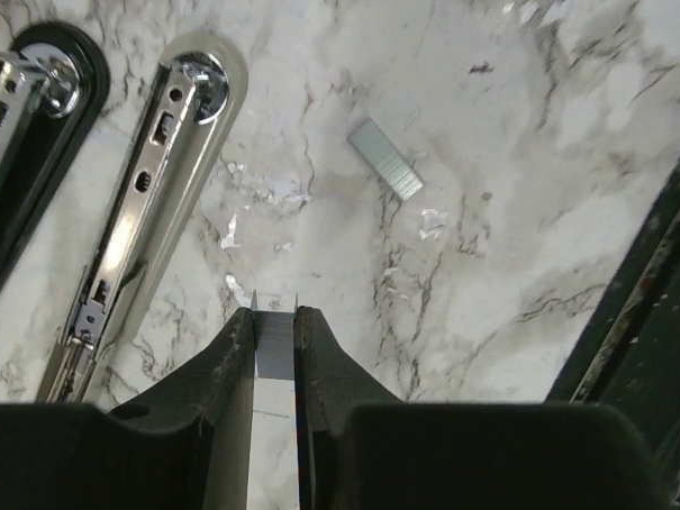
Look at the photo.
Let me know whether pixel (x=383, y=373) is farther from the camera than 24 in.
no
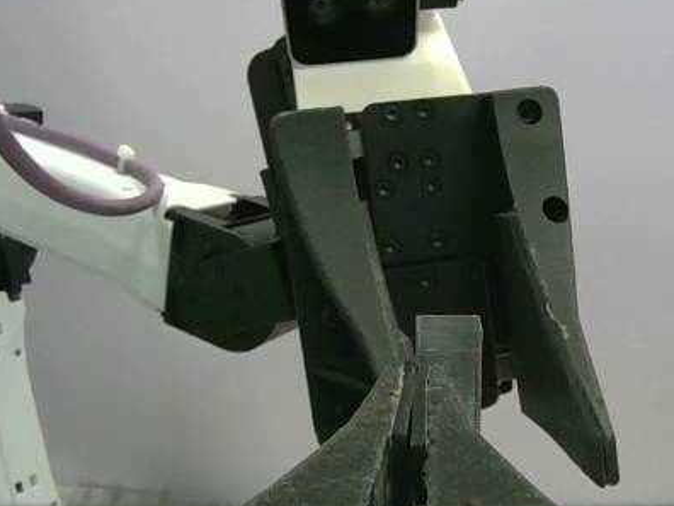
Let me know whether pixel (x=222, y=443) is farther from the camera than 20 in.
yes
